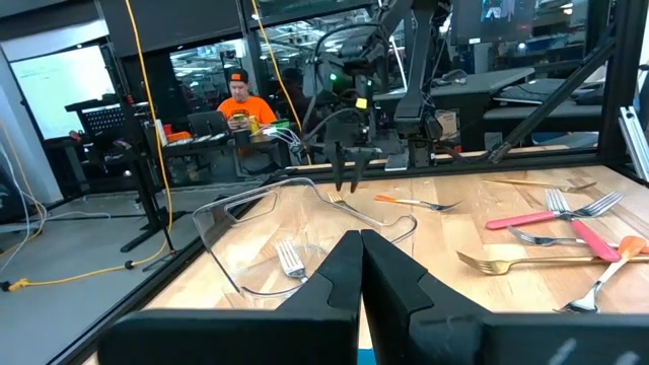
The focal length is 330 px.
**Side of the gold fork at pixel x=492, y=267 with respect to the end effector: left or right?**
right

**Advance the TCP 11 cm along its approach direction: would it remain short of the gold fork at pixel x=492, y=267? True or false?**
true

